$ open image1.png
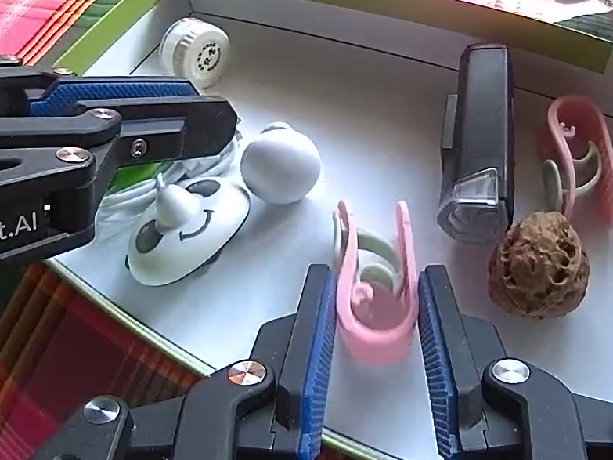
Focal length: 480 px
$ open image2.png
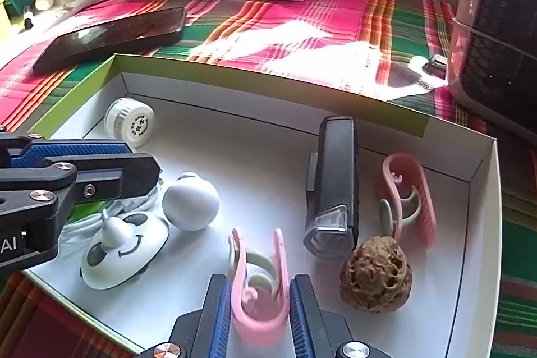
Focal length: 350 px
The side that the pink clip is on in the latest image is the right.
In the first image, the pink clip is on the right.
